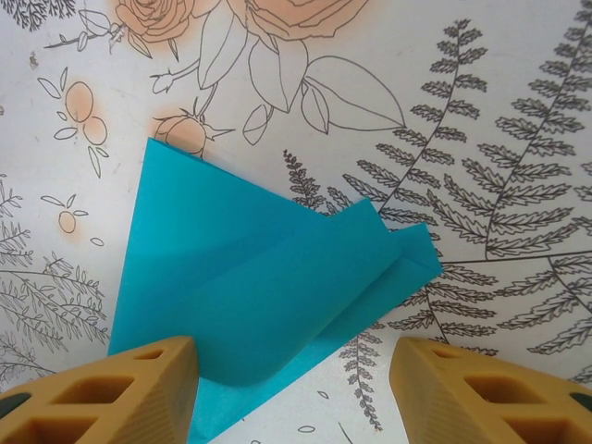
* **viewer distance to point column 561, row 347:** 7.8 centimeters
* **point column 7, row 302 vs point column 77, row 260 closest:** Point column 77, row 260
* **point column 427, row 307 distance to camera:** 8.6 centimeters
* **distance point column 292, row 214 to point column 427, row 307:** 4.0 centimeters
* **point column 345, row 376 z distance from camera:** 10.0 centimeters
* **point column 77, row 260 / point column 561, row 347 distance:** 14.6 centimeters
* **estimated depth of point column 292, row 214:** 9.2 centimeters
